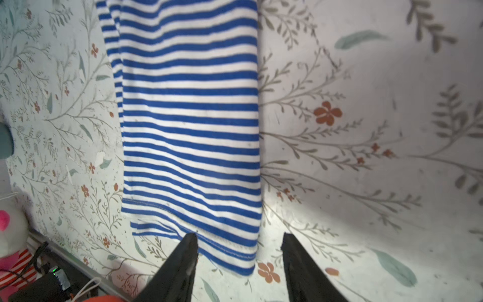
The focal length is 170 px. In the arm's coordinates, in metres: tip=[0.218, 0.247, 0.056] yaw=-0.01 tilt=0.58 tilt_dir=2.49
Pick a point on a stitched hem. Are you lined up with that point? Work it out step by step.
Stitched hem: at (221, 244)
Going straight down, the gripper lands at: (261, 212)
Offset right in the image ≈ -0.033 m
Offset up in the image ≈ -0.033 m
Image right, in the arm's axes = (cos(yaw), sin(yaw)) = (cos(-0.01), sin(-0.01)) = (1.000, -0.010)
Image up, in the arm's axes = (-sin(yaw), cos(yaw)) = (0.010, 1.000)
Move = offset right × image right + offset up × image up = -0.033 × (1.000, -0.010) + (-0.033) × (0.010, 1.000) = (-0.033, -0.033) m
Target = tip + move = (0.218, 0.247) + (-0.033, -0.033) = (0.185, 0.214) m
Distance to move = √((-0.033)² + (-0.033)²) = 0.047 m
Lined up (within 0.02 m)? 0.047 ≥ 0.02, so no
